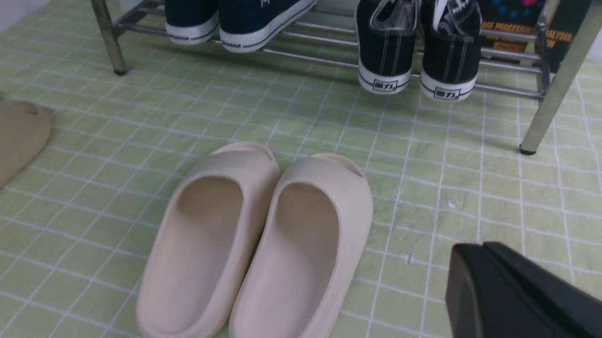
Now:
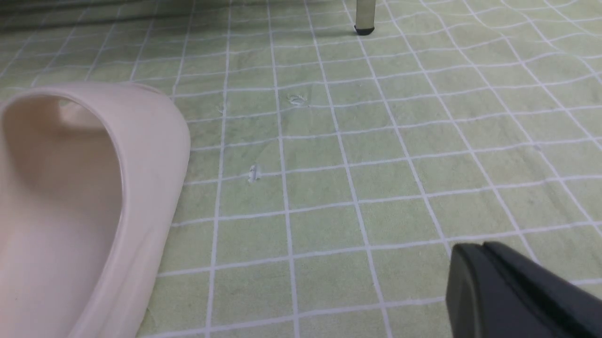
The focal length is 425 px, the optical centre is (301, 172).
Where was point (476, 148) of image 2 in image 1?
hidden
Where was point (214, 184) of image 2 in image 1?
[381, 255]
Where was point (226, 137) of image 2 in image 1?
[395, 219]
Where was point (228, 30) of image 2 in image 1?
[416, 115]
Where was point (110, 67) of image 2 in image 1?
[325, 127]
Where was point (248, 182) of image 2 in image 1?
[404, 263]
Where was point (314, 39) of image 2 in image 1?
[482, 146]
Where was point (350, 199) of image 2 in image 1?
hidden
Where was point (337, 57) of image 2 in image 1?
[496, 171]
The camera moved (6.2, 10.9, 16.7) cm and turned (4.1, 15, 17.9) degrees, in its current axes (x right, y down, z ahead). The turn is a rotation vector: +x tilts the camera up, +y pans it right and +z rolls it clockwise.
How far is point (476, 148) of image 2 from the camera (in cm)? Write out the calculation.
In image 1: hidden, so can't triangulate
Depth ≈ 34.2 cm
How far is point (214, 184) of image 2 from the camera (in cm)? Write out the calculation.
In image 1: (381, 255)
Lens distortion: small
With the camera's turn undone = (381, 255) rotated by (-4.1, -15, -17.9) degrees = (297, 273)
Shift in y = 273 − 184 = 89 px
Pixels from centre = 273 − 172 = 101 px
Depth = (focal length × move down − pixels from centre × move ahead) / shift = (425 × 10.9 − 101 × 16.7) / 89 = (4632.5 − 1686.7) / 89 = 2945.8 / 89 = 33.1 cm
